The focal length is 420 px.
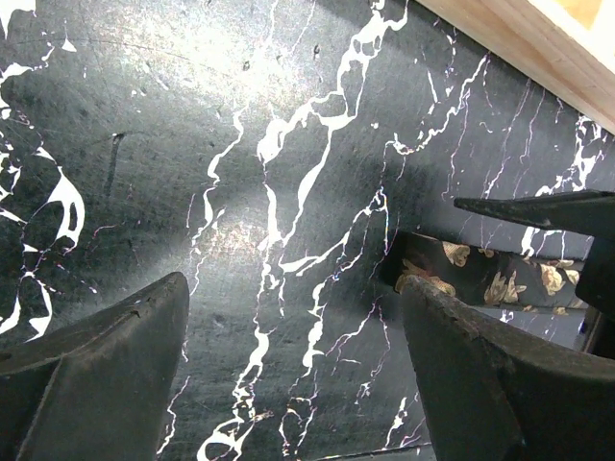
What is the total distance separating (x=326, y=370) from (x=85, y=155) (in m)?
0.174

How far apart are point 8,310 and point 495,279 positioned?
0.800 ft

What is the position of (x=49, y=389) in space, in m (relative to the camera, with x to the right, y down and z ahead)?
(-0.042, 0.026, 0.067)

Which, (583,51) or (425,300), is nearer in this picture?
(425,300)

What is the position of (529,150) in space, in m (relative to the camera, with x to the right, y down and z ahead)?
(0.149, -0.054, 0.279)

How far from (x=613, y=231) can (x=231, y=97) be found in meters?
0.171

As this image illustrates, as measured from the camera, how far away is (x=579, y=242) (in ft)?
1.136

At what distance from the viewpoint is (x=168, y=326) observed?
0.127m

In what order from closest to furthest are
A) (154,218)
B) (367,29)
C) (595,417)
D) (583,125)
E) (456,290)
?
(595,417)
(154,218)
(367,29)
(456,290)
(583,125)

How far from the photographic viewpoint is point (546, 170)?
29.5 cm

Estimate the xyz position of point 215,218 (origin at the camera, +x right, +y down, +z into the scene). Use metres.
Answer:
(-0.041, -0.005, 0.186)

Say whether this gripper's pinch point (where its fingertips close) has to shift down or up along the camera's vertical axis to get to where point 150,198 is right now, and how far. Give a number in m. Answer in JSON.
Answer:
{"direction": "up", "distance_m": 0.032}

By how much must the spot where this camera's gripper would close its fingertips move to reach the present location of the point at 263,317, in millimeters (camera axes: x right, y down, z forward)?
(-18, 26, 65)

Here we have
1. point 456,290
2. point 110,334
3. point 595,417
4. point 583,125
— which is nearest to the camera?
point 595,417

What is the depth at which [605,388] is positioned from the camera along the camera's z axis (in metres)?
0.051

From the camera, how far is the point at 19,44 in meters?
0.135

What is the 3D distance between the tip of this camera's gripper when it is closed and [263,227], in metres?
0.057

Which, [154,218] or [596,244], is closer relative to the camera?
[154,218]

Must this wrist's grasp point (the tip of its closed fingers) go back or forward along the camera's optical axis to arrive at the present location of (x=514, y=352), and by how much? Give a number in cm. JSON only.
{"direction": "back", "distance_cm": 7.1}

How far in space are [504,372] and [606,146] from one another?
32.9cm

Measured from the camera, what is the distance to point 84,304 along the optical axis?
16.9 centimetres

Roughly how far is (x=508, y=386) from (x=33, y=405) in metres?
0.079

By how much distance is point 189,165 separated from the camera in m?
0.174

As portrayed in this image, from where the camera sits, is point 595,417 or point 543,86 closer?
point 595,417

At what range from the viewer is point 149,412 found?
0.110m

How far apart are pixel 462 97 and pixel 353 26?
0.273 feet

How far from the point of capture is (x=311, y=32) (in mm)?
183
